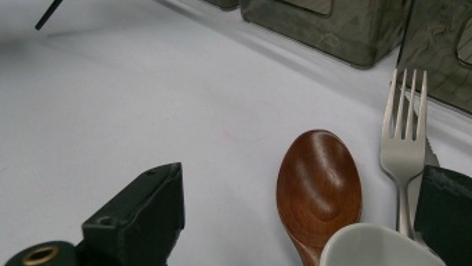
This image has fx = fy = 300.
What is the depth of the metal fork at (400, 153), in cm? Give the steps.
Real size ~ 2.2 cm
Edges: (381, 152), (424, 155)
Size in pixels = sqrt((424 - 381)**2 + (155 - 152)**2) = 43 px
Distance from the camera = focal length * real size / size in pixels = 300 * 2.2 / 43 = 15.3 cm
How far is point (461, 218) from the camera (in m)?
0.076
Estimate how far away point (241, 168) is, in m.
0.174
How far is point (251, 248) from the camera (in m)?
0.141
